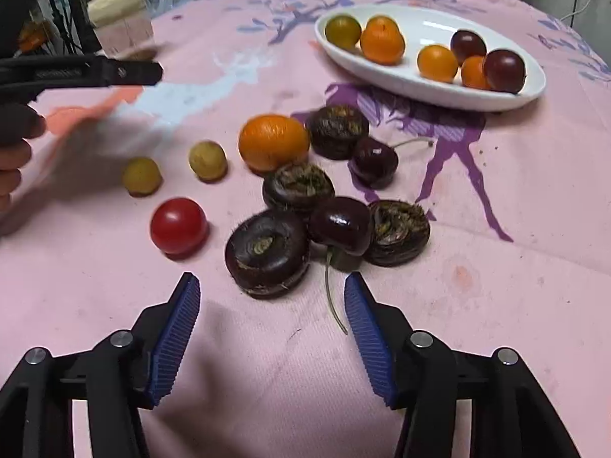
1. After a quarter turn to the left, which edge would the red tomato at (178, 225) be closer to, the bottom or top?
(a) top
(b) bottom
b
2. To push the white oval plate at (519, 94) off the nearer of the photo's left and right edges, which side of it do I poke, left or right?
(a) left
(b) right
a
3. Swinging the camera to the right, is the red tomato at (178, 225) lost from view earlier or later than the middle of the current shot?
(a) earlier
(b) later
a
